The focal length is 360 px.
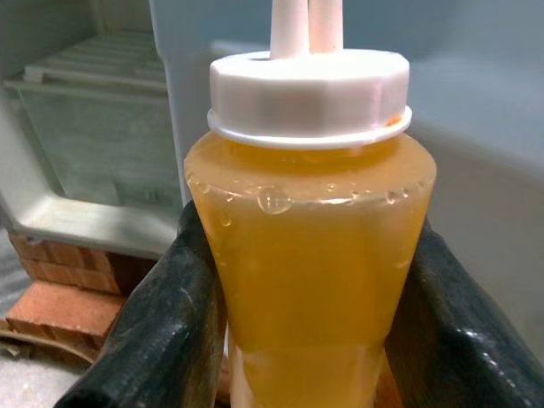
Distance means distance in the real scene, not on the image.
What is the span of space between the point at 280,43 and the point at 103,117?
1.820 ft

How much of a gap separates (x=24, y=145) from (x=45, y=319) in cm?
32.3

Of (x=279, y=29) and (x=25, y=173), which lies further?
(x=25, y=173)

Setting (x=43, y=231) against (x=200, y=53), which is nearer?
(x=200, y=53)

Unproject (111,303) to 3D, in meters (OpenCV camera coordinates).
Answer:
(-0.313, 0.192, 0.698)

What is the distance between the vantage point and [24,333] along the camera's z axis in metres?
0.668

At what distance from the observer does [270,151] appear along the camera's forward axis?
0.199ft

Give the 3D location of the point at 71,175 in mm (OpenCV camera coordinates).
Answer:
(-355, -50, 630)

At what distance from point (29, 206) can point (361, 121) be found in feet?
2.345

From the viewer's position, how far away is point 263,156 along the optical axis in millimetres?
62

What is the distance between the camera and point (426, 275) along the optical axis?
0.063 meters

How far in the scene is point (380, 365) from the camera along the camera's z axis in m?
0.080

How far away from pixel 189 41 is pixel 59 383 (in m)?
0.679

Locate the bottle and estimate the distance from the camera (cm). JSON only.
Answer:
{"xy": [311, 247], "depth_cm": 5.8}

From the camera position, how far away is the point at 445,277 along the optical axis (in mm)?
61

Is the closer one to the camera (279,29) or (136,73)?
(279,29)

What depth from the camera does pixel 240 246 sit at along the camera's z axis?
0.199ft

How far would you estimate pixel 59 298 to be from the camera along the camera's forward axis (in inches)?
27.70
